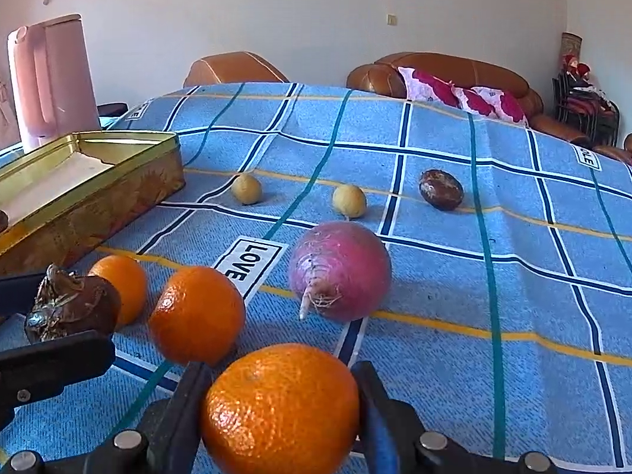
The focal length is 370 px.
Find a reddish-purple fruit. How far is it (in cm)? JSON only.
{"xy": [340, 267], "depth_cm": 16.2}
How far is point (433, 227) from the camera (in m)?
0.26
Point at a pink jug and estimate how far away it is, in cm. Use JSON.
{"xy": [50, 74], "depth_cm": 37.9}
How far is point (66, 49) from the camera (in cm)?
38.4
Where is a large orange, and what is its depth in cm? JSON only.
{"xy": [129, 277], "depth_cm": 18.4}
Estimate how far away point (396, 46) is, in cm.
239.3
